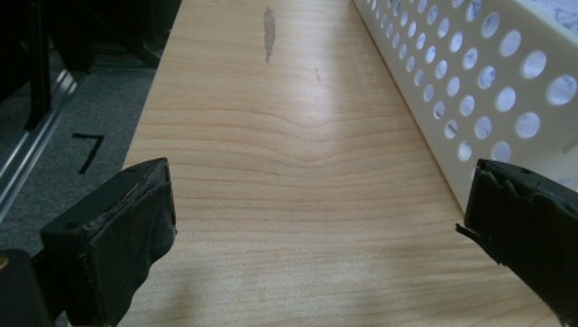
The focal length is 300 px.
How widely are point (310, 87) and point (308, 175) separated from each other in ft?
0.243

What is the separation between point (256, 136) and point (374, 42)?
153 millimetres

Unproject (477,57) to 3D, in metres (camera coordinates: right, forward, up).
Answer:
(0.085, 0.132, 0.048)

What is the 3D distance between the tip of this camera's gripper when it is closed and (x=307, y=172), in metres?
0.038

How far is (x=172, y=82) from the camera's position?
0.604ft

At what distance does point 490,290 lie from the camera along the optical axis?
123 mm

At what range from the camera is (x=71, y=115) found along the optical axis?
1.025 meters

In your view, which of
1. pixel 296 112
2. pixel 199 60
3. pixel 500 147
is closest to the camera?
pixel 500 147

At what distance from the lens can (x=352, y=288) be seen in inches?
4.62

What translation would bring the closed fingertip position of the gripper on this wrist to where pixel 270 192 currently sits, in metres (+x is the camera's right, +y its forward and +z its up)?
(-0.018, 0.028, -0.006)

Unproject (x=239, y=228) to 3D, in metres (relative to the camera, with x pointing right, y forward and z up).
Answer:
(-0.022, 0.128, -0.028)

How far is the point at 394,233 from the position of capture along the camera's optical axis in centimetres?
13.5

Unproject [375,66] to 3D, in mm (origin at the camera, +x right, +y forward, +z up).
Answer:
(66, 226, 75)

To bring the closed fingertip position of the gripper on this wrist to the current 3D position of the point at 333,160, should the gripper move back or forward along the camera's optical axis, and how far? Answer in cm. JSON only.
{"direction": "forward", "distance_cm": 4.6}

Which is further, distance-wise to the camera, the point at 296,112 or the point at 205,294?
the point at 296,112

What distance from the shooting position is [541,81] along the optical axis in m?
0.103

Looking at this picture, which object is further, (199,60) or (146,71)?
(146,71)

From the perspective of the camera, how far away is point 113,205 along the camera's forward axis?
0.205 ft

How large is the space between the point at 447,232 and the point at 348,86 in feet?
0.371

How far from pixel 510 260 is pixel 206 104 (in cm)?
15.8

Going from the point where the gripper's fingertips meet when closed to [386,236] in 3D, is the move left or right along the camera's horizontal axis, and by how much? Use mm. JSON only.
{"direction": "right", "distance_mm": 34}

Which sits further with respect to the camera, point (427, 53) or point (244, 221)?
point (427, 53)

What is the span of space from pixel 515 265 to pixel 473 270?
0.206ft

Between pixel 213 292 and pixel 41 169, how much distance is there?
104.8 cm

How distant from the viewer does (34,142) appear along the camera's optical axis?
0.932 meters

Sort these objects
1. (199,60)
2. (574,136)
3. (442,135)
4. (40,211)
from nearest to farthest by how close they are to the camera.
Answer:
(574,136)
(442,135)
(199,60)
(40,211)

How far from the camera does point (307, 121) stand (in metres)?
0.176
